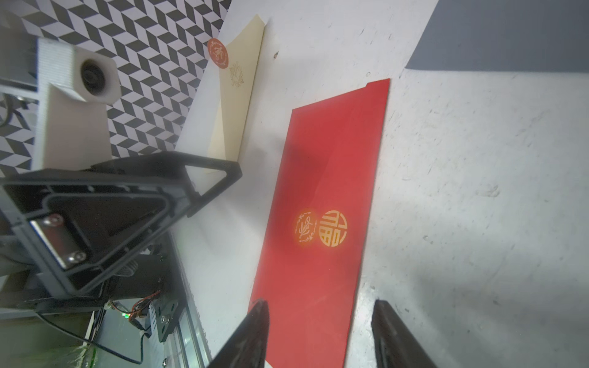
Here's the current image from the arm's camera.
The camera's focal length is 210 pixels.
- Report the depth value at point (343, 201). Report lengths in cm.
- 15.2 centimetres
- From where the camera stands, is point (336, 299) or point (289, 242) closer?
- Point (336, 299)
- Let me know the depth of point (287, 96). Report lengths in cm.
- 23.5 centimetres
